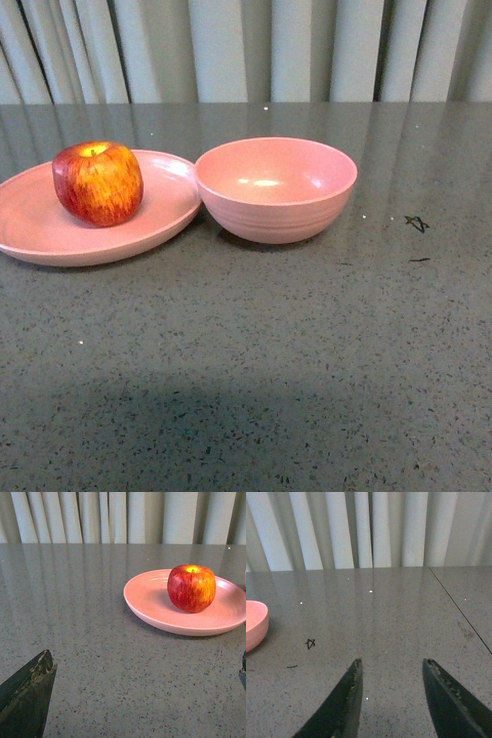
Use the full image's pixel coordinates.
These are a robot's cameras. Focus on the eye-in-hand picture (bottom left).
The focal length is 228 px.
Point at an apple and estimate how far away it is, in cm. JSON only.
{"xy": [191, 588], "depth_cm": 31.1}
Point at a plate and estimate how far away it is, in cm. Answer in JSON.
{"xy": [151, 604], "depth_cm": 36.6}
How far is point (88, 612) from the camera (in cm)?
35.7
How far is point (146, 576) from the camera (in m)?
0.416
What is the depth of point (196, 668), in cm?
25.3
